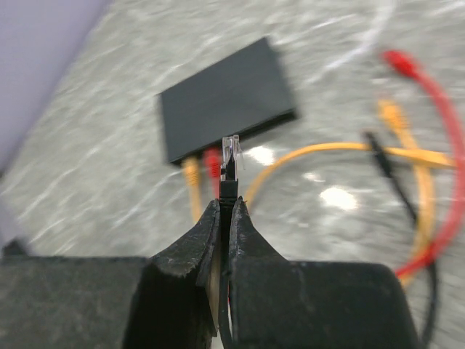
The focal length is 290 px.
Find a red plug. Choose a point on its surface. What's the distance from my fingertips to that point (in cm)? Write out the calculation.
Where the fingertips would meet: at (227, 208), depth ~ 14.9 cm
Red plug: at (396, 58), depth ~ 26.3 cm
Forward = object depth - fingertip depth = 26.3 - 14.9 = 11.4 cm
Right of the fingertips ~ 15.2 cm
Down from the fingertips ~ -12.5 cm
Total distance = sqrt(forward**2 + right**2 + down**2) = sqrt(11.4**2 + 15.2**2 + (-12.5)**2) = 22.7 cm
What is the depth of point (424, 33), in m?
0.27
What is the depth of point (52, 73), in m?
0.55
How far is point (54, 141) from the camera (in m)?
0.48
